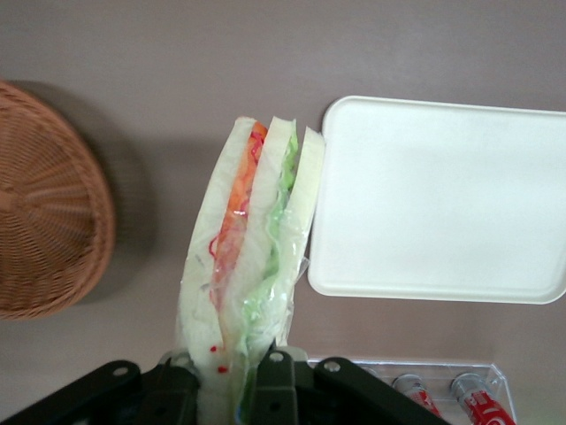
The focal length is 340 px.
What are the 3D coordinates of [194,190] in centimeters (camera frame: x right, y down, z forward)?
(-11.8, -3.4, 44.3)

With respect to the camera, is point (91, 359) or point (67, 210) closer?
point (67, 210)

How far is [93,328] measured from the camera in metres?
0.504

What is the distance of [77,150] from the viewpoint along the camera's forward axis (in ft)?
1.209

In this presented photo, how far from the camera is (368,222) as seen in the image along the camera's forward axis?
1.508 feet

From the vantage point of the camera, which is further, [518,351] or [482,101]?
[518,351]

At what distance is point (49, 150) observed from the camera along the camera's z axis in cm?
40.4

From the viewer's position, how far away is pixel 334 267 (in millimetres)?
481

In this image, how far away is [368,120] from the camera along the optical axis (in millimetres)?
417

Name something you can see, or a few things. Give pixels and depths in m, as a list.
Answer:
- cream tray [441, 195]: 0.450 m
- reddish-brown wicker basket [45, 204]: 0.425 m
- sandwich [256, 240]: 0.123 m

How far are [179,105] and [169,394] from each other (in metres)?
0.381

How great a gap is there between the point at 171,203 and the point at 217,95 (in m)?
0.149

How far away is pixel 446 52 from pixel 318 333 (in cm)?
41.0

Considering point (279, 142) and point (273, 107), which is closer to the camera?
point (279, 142)

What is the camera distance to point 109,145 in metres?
0.422

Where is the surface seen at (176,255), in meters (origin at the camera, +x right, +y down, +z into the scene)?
(-0.150, 0.053, 0.471)

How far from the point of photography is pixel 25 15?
0.377m

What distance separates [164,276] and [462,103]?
17.72 inches
